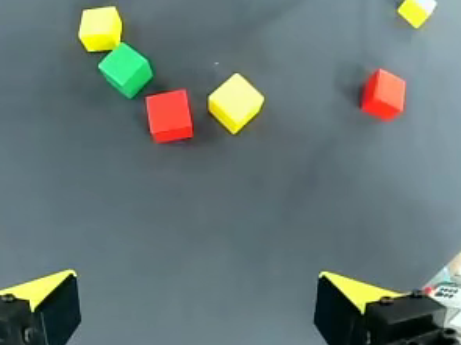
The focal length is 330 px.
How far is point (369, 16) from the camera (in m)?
0.290
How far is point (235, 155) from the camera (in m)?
0.262
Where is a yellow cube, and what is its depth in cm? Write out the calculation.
Pixel: (235, 102)
Edge pixels: (219, 86), (250, 117)
Apparent size = √((250 - 219)² + (117 - 86)²) = 44 px
Actual size ≈ 3.3 cm
Distance from the camera = focal length · actual size / apparent size = 330 · 3.3 / 44 = 24.8 cm
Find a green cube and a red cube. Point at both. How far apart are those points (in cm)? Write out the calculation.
Green cube: pixel (124, 67), depth ≈ 25.0 cm
Red cube: pixel (169, 114), depth ≈ 24.0 cm
Offset across the image ≈ 5.4 cm
Depth offset = 25.0 - 24.0 = 1.0 cm
Total distance = √(offset across the image² + depth offset²) = √(5.4² + 1.0²) = 5.5 cm
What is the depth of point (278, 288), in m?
0.238
